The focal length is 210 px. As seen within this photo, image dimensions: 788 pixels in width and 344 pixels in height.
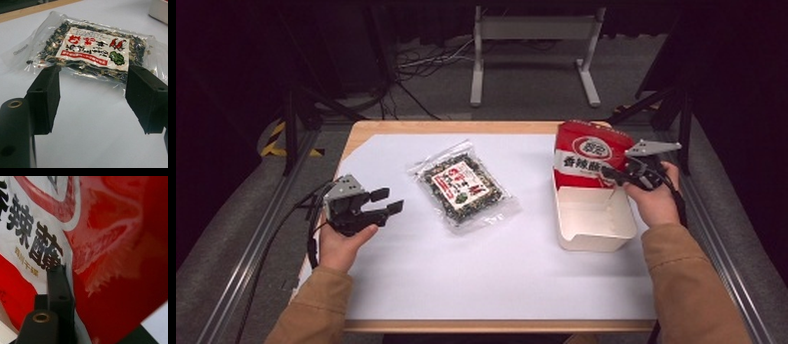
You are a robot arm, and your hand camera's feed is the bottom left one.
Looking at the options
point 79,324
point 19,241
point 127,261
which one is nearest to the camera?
point 127,261

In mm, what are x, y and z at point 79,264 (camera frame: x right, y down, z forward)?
(-2, 1, 70)

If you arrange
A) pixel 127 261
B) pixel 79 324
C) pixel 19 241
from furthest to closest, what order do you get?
1. pixel 19 241
2. pixel 79 324
3. pixel 127 261

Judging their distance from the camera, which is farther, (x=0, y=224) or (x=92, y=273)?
(x=0, y=224)

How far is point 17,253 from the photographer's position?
0.441 feet

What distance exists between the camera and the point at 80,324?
0.075 m

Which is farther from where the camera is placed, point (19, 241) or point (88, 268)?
point (19, 241)

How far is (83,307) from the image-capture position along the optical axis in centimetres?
7.1

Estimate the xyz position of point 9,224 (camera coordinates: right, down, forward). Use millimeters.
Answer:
(-48, -23, 131)

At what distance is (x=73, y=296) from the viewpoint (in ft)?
0.258

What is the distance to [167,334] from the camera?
0.214 m

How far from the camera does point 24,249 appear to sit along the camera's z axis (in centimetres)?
12.3

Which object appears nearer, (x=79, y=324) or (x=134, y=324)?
(x=134, y=324)

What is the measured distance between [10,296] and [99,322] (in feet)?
0.346

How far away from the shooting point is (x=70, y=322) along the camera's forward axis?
7.7 centimetres

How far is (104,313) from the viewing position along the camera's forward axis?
6.2 centimetres

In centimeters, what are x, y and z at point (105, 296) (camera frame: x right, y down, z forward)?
(0.6, 1.0, 6.0)

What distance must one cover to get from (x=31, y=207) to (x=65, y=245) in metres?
0.029

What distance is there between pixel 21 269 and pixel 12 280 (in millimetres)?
19

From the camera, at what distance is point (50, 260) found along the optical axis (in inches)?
3.74

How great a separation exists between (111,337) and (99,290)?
14 mm

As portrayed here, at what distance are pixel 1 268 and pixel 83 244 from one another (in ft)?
0.339
